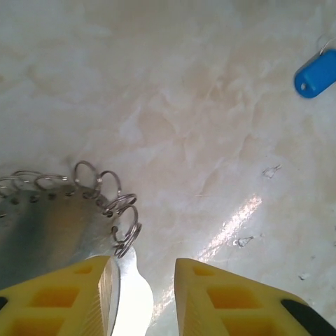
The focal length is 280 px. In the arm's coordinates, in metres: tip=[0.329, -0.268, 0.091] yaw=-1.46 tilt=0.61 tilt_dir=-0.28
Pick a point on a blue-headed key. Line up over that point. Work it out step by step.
Blue-headed key: pixel (320, 72)
Spot straight below the gripper: (111, 239)
Error right in the image: about 0.151 m
Error up in the image: about 0.119 m
Image right, in the arm's axes = (cos(yaw), sin(yaw)) = (cos(-1.46), sin(-1.46)) = (0.111, -0.994)
Image up, in the arm's axes = (-sin(yaw), cos(yaw)) = (0.994, 0.111)
Move = error right * image right + error up * image up = 0.151 * (0.111, -0.994) + 0.119 * (0.994, 0.111) = (0.135, -0.137) m
Target = tip + move = (0.329, -0.268) + (0.135, -0.137) = (0.464, -0.405) m
Length of the move = sqrt(0.135^2 + (-0.137)^2) = 0.192 m
Lined up before moving (within 0.02 m)? 0.192 >= 0.02, so no
